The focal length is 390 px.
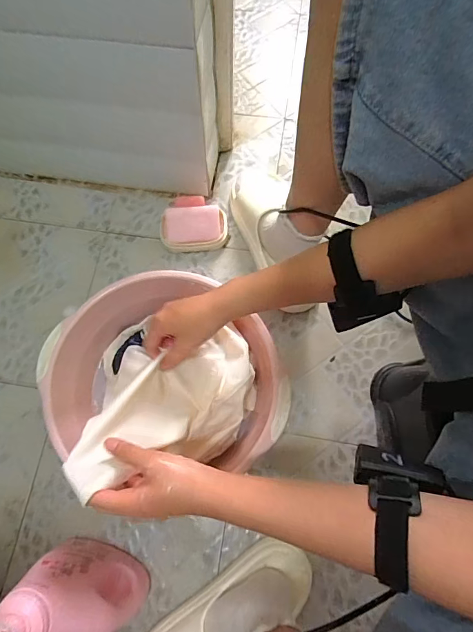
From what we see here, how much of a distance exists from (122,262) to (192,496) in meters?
0.480

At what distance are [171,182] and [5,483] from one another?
0.582 m

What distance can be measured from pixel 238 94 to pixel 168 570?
2.975 feet

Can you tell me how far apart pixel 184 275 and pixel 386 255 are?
29.7cm

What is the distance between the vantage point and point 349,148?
0.335 m

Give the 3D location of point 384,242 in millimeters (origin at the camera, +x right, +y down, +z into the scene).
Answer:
(123, -61, 333)

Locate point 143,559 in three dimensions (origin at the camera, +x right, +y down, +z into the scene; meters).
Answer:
(-0.137, 0.351, 0.558)

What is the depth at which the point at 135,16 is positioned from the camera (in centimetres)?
43.3

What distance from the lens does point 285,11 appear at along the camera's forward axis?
97.6 centimetres

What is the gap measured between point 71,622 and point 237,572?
223 mm

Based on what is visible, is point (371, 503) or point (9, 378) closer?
point (371, 503)

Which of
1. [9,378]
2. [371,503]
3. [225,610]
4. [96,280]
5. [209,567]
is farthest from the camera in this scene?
[96,280]

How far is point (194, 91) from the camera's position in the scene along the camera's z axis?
0.529 m

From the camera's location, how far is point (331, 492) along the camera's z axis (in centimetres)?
32.3

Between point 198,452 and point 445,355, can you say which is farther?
point 198,452

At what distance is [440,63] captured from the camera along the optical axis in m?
0.266

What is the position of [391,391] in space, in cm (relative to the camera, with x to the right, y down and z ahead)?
(23.4, 11.6, 60.9)

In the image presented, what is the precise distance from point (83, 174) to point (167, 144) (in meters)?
0.207

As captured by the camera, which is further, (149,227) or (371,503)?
(149,227)

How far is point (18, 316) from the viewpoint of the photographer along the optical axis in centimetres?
68.2

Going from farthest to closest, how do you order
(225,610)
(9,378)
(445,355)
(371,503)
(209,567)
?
1. (9,378)
2. (209,567)
3. (225,610)
4. (445,355)
5. (371,503)

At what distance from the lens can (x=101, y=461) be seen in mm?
382

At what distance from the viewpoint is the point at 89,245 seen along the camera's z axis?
0.726m
